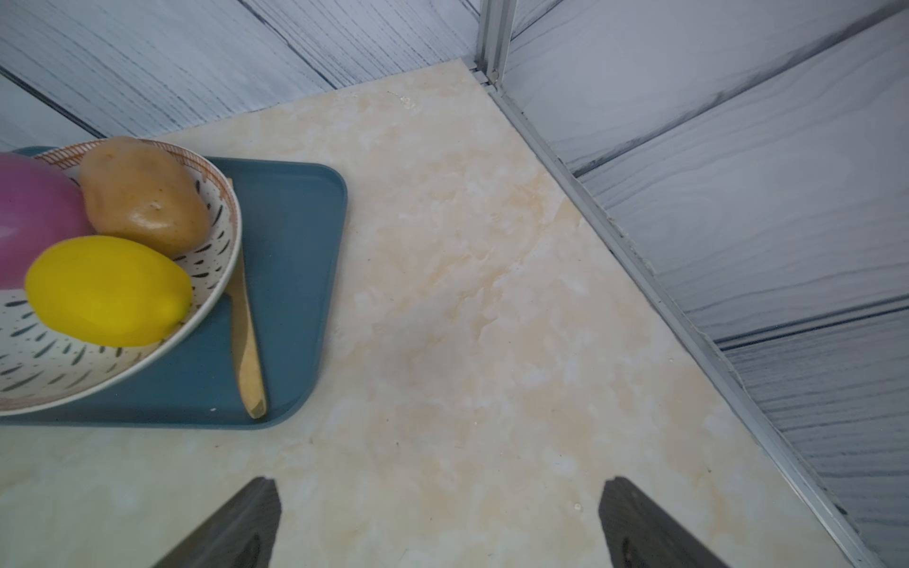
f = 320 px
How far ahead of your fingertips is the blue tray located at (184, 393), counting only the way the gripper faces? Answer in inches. Estimated 4.0 inches.
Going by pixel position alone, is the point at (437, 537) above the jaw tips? No.
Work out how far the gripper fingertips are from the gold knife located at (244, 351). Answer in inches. Looks like 7.7 inches.
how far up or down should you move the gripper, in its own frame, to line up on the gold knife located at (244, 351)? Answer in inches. The gripper's vertical error to the gold knife located at (244, 351), expressed in its own frame, is 1.8 inches down.
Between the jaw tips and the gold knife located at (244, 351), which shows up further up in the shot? The gold knife located at (244, 351) is further up in the shot.
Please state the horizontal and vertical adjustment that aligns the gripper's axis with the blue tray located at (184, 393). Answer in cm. To center the blue tray located at (184, 393) on the tool axis, the gripper moves 18.2 centimeters to the left and 6.4 centimeters down.
